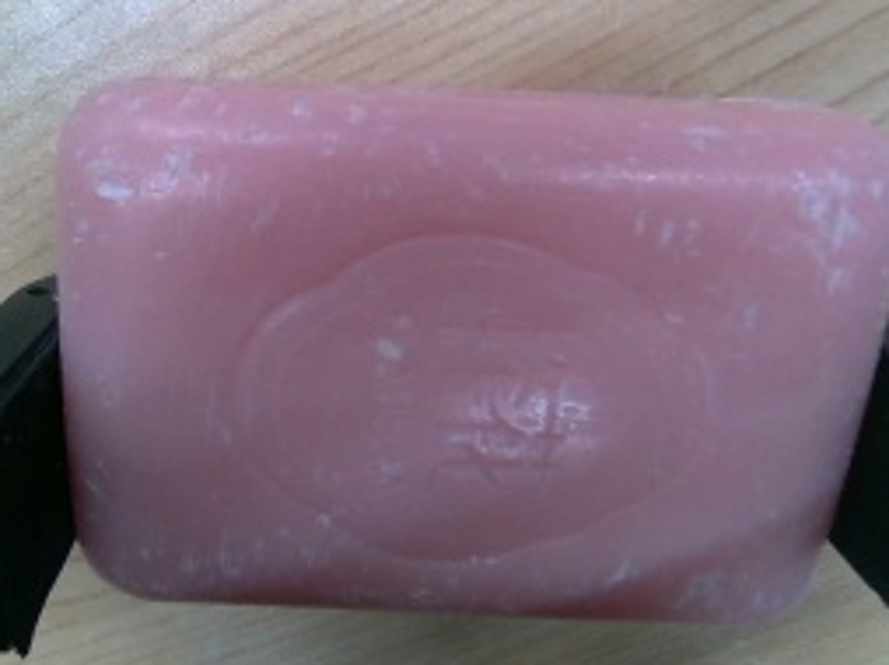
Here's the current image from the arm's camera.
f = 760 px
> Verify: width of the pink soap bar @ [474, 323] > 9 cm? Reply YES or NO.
NO.
